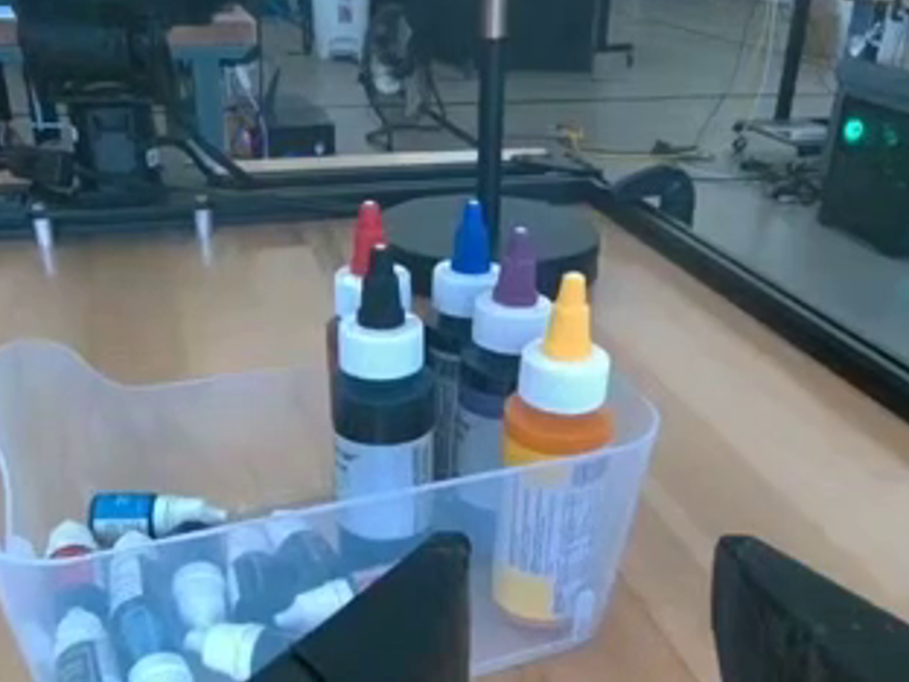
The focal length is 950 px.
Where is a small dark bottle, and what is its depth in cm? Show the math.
Pixel: (377, 412)
Edge pixels: (333, 408), (432, 408)
Apparent size = 432 - 333 = 99 px
Physical size ≈ 3.2 cm
Depth = focal length * physical size / apparent size = 950 * 3.2 / 99 = 30.7 cm
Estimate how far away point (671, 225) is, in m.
0.70
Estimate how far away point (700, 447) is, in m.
0.44
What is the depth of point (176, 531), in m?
0.34
